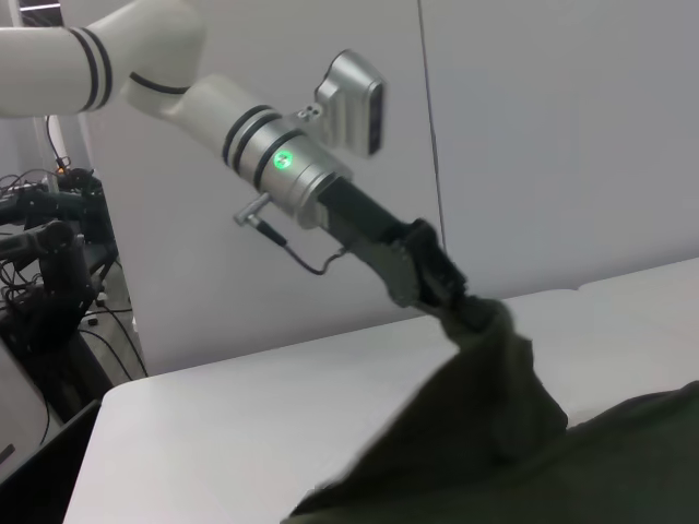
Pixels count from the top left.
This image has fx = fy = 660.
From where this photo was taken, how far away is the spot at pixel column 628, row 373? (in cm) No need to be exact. roughly 61cm
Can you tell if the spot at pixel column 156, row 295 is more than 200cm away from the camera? no
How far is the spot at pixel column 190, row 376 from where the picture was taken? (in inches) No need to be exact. roughly 30in
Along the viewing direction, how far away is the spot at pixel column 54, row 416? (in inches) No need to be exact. roughly 66in
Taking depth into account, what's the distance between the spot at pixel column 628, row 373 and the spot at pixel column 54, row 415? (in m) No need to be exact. roughly 1.48m
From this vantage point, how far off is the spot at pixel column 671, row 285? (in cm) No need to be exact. roughly 82cm
